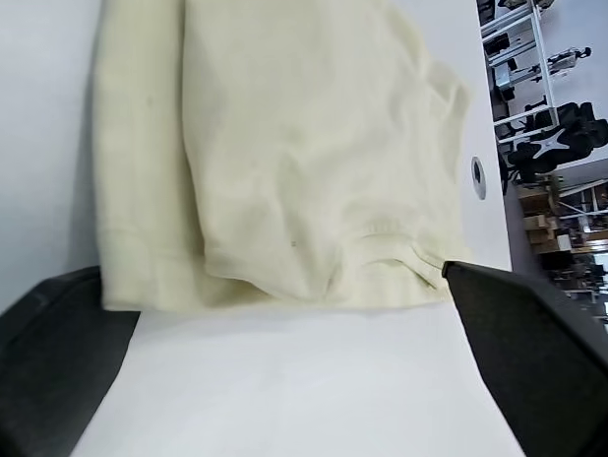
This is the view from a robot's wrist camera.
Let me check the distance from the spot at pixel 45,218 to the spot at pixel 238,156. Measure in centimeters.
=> about 6.2 cm
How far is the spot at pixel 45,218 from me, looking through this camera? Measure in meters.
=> about 0.087 m
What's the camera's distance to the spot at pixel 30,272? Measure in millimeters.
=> about 82 mm
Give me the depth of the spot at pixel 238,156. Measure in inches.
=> about 4.4 in
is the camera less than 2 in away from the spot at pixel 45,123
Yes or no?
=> no
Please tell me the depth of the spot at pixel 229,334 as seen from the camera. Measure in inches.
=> about 4.6 in
